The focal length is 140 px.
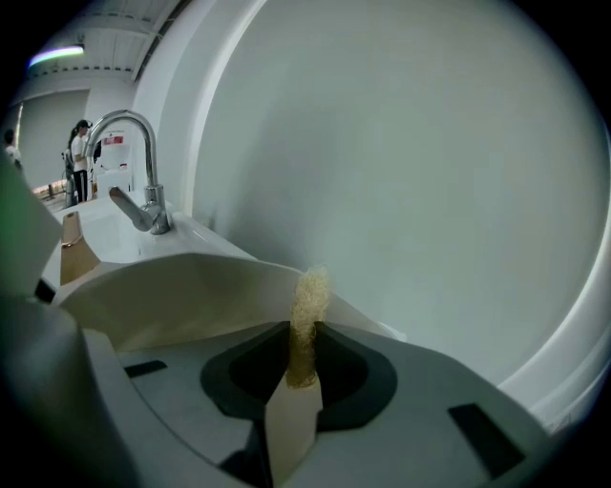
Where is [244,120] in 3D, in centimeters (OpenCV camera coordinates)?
(-15.5, -33.8, 29.5)

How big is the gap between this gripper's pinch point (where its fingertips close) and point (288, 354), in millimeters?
32

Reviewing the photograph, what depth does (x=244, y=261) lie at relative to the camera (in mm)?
153

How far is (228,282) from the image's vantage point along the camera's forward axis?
148mm

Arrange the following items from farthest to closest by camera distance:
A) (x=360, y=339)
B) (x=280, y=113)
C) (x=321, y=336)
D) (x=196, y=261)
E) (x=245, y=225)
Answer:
(x=245, y=225) > (x=280, y=113) > (x=196, y=261) > (x=321, y=336) > (x=360, y=339)

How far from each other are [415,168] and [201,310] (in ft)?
1.193

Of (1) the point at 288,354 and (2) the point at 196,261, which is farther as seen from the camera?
(2) the point at 196,261

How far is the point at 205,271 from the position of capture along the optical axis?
13.9cm

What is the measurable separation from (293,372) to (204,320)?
10.9 centimetres

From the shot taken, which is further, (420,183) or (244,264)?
(420,183)

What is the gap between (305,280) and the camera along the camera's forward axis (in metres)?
0.116

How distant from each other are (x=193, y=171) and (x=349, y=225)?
1.922 feet

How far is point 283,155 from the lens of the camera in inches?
11.15

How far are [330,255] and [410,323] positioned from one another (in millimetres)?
242

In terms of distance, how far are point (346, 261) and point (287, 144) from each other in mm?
279

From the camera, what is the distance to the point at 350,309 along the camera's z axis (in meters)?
0.139

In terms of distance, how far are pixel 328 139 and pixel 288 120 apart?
4.25 inches

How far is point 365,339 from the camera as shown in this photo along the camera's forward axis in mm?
66

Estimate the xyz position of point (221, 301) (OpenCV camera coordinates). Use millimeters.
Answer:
(-91, 61, 145)

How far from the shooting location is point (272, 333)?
3.27 inches

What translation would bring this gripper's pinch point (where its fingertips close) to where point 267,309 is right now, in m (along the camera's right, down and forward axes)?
(-0.034, 0.018, 0.050)

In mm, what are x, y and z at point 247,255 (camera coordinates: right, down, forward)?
(-88, 13, 221)

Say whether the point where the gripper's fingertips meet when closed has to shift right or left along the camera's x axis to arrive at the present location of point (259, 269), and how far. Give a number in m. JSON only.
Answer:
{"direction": "left", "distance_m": 0.042}

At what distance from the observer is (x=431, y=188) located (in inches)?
7.24

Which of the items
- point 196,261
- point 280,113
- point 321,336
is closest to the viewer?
point 321,336

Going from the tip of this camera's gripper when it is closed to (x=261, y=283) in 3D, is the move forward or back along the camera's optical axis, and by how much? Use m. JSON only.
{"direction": "forward", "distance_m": 0.051}

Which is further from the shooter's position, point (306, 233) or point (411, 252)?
point (306, 233)
